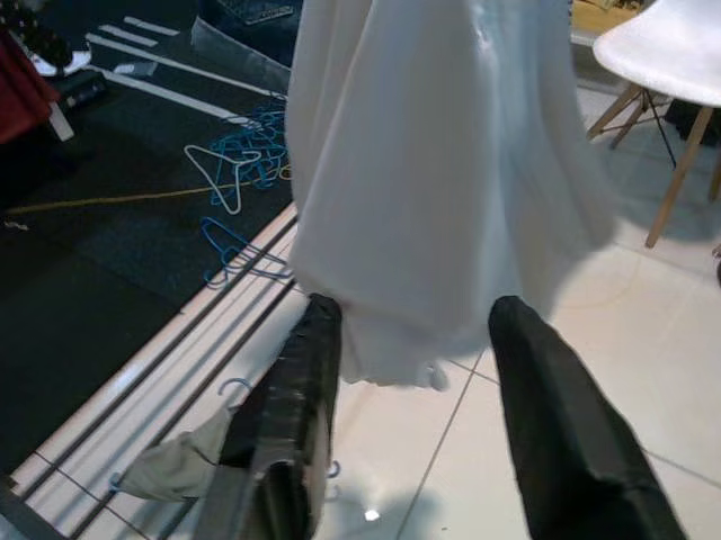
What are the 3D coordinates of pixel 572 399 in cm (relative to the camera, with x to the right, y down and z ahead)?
(3.1, 2.0, 6.8)

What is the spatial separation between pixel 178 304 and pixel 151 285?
0.314 feet

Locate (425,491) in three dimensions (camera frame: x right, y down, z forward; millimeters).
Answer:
(110, 405, 825)

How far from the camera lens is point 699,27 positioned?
1.260m

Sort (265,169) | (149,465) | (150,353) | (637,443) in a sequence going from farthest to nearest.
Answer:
1. (265,169)
2. (150,353)
3. (149,465)
4. (637,443)

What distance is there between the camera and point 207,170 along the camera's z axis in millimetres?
1389

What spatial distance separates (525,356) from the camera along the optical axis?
8.0 centimetres

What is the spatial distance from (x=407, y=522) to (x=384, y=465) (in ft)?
0.335

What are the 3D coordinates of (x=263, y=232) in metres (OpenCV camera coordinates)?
(-0.275, -0.096, 1.241)

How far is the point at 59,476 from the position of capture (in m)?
0.813

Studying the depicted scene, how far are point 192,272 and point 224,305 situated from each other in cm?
13.7

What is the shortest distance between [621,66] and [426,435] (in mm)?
1011

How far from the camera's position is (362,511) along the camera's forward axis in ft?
2.641

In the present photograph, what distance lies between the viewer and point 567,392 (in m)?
0.070

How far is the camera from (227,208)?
1285 mm

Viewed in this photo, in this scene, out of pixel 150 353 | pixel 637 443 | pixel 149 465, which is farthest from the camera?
pixel 150 353

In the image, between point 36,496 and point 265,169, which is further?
point 265,169

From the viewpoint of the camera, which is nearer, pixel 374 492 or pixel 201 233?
pixel 374 492

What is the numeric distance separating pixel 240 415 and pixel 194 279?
1.117m

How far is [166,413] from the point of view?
899mm

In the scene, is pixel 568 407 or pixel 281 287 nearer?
pixel 568 407

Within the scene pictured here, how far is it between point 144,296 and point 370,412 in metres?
0.594

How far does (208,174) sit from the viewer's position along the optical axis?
4.520ft
